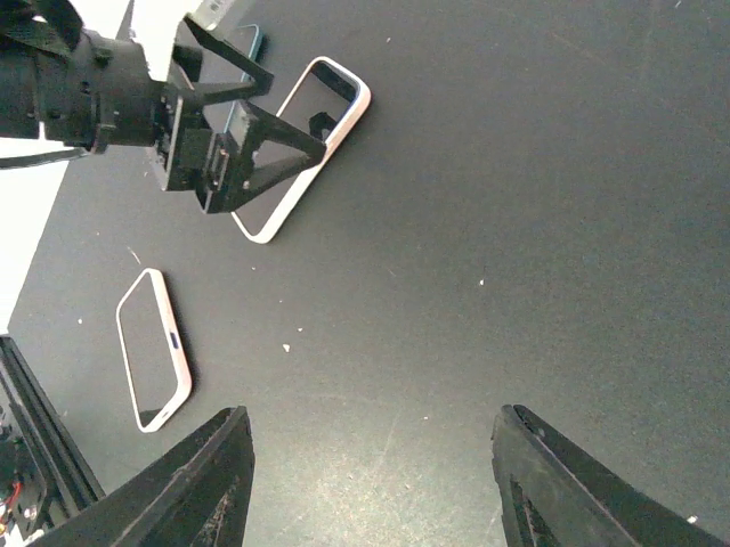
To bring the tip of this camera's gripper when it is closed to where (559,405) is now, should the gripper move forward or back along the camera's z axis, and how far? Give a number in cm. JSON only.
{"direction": "forward", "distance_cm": 11.8}

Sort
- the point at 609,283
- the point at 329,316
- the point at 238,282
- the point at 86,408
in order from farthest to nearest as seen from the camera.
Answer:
the point at 86,408, the point at 238,282, the point at 329,316, the point at 609,283

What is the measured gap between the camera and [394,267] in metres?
0.288

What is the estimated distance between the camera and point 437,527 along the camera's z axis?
9.25 inches

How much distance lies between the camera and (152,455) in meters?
0.399

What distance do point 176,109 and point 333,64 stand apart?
161 mm

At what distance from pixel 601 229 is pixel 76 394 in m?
0.559

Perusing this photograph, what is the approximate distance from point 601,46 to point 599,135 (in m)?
0.053

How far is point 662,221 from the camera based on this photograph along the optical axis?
0.205 meters

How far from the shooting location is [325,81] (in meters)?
0.352

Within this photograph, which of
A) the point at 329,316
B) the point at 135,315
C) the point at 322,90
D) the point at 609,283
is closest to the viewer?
the point at 609,283

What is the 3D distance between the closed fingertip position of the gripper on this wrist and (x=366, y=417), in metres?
0.188

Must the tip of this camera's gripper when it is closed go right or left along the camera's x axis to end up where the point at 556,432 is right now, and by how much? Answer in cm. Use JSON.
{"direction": "right", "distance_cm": 3.1}

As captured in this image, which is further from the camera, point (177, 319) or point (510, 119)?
point (177, 319)

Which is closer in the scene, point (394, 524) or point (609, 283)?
point (609, 283)

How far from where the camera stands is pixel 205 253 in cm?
41.8

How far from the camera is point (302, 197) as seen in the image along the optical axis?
1.164 feet

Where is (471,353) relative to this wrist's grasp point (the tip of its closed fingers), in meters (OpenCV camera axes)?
(0.058, 0.010, 0.149)

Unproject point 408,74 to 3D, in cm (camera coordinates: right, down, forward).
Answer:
(3.4, -14.3, 31.6)

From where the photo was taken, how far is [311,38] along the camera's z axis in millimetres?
393

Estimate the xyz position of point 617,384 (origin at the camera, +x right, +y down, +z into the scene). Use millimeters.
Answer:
(117, 50, 201)

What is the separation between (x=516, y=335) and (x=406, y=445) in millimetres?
89

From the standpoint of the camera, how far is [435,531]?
0.772 feet

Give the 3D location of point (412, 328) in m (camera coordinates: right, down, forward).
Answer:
(0.031, 0.033, 0.271)

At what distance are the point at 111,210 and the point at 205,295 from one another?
0.857 feet

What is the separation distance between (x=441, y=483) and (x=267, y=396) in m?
0.147

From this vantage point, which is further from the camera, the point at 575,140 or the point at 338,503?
the point at 338,503
